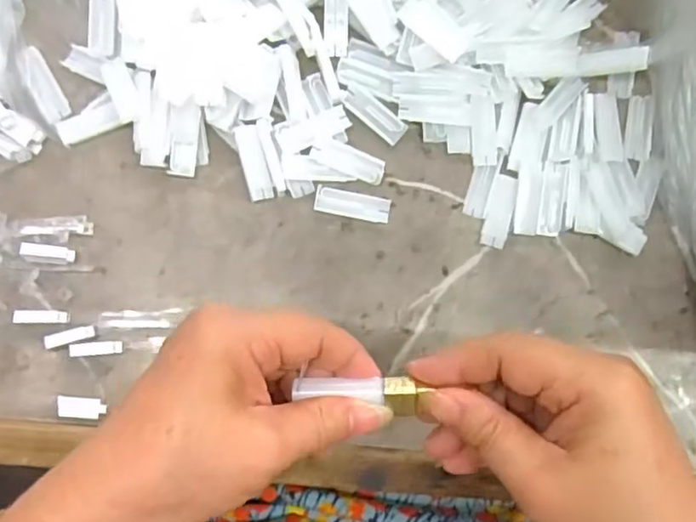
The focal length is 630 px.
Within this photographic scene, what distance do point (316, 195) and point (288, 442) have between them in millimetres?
159

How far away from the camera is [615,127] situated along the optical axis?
14.22 inches

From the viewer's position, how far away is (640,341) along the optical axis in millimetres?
349

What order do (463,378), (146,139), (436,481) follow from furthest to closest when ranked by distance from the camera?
(146,139) > (436,481) > (463,378)

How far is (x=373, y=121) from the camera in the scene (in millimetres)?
356

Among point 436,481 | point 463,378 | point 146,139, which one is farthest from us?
point 146,139

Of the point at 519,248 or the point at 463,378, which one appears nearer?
the point at 463,378

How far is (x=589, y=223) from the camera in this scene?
347 millimetres

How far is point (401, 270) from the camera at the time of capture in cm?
34.9

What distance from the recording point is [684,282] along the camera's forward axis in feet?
1.164

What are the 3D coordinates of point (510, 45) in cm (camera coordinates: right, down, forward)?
(9.0, -11.9, 34.7)

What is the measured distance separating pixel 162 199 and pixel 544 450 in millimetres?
236

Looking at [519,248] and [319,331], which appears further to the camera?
[519,248]

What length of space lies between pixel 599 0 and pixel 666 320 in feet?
0.625

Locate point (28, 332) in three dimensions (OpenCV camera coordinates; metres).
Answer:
(-0.167, 0.038, 0.328)

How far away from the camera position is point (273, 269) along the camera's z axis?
1.135ft

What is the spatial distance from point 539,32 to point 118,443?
0.298m

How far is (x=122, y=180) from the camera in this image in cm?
34.9

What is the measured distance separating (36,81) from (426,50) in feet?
0.717

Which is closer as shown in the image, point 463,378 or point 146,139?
point 463,378

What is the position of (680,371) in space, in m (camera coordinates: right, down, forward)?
(0.185, 0.061, 0.348)

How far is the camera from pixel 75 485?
0.696 feet

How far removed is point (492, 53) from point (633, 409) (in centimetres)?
21.5
